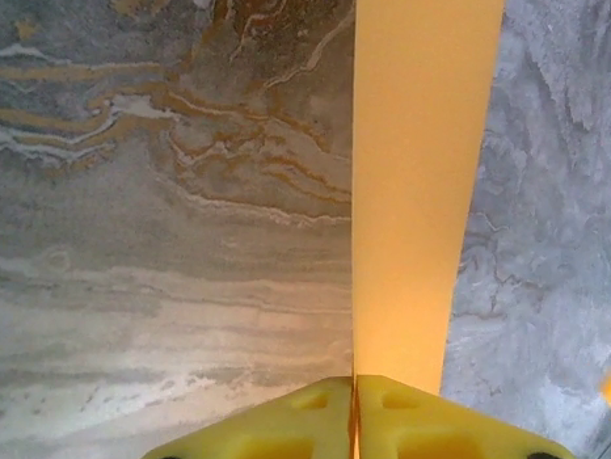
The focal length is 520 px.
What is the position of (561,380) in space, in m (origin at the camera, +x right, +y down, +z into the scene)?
(0.156, 0.092, 0.304)

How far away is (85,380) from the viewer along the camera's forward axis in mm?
94

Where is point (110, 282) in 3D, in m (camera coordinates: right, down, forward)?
(-0.033, 0.009, 0.091)

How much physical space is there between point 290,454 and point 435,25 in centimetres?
9.8

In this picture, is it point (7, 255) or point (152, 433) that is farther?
point (152, 433)

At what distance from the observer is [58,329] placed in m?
0.087

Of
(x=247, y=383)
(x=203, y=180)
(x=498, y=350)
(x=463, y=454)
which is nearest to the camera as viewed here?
(x=463, y=454)

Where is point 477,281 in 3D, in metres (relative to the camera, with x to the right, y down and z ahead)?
(0.064, 0.019, 0.187)

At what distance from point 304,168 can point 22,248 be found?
5.6 cm

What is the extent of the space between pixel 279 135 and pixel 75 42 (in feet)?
0.137

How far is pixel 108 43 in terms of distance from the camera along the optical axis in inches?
3.11

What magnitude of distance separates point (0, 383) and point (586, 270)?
0.282 m

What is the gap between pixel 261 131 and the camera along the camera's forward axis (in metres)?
0.102

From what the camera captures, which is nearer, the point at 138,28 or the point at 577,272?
the point at 138,28

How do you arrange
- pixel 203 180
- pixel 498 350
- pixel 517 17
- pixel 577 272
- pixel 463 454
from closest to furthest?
pixel 463 454 < pixel 203 180 < pixel 517 17 < pixel 498 350 < pixel 577 272

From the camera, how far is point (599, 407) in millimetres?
402

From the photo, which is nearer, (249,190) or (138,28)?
(138,28)

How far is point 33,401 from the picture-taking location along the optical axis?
8.8 centimetres

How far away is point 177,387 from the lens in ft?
0.353

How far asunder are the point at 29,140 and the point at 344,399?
6.0cm

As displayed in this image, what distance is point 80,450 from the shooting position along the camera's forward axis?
0.097 meters

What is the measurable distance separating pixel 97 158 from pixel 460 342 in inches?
5.96

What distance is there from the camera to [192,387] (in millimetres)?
110
